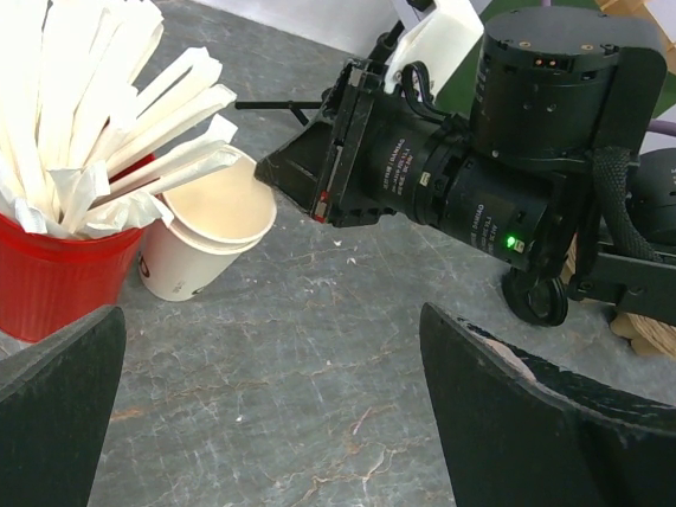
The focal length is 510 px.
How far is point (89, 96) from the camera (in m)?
0.259
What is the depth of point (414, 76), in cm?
29.4
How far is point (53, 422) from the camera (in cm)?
10.1
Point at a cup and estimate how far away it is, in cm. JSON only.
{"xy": [221, 204], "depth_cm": 38.9}
